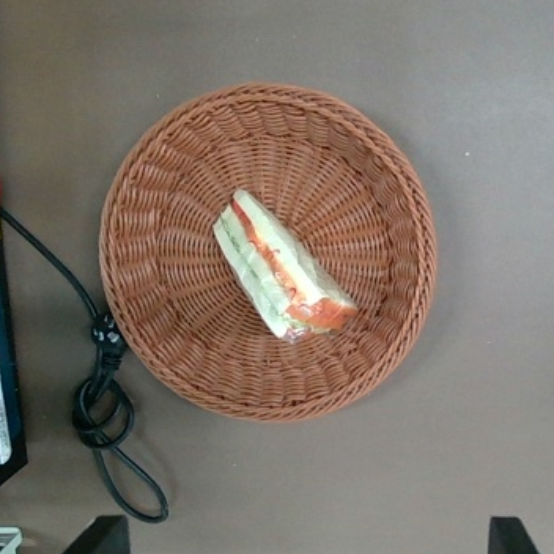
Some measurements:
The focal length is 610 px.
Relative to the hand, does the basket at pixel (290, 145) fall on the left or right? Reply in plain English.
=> I'm going with left.
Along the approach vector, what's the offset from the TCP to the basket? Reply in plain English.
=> 41.2cm.
